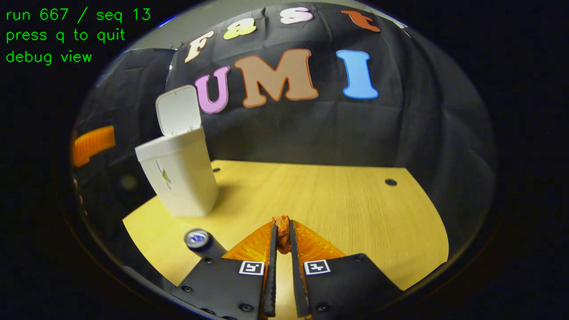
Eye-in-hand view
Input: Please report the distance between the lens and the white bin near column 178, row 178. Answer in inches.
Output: Its depth is about 12.1 inches.
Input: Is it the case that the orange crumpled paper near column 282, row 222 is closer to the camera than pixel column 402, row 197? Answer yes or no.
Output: Yes
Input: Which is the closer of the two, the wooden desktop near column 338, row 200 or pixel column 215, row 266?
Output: pixel column 215, row 266
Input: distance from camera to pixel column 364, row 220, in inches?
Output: 12.6 inches or so.
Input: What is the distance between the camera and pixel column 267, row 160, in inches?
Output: 30.2 inches or so.
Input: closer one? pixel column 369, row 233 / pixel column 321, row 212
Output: Pixel column 369, row 233.
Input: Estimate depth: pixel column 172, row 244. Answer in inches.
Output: 10.6 inches, roughly.
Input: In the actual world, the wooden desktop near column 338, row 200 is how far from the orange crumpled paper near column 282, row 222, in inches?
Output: approx 13.0 inches
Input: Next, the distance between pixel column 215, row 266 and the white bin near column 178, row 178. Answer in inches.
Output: Best guess: 13.2 inches.
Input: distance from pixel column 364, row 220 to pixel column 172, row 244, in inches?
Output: About 20.7 inches.
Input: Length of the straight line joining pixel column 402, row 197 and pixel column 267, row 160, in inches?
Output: Just about 25.6 inches.
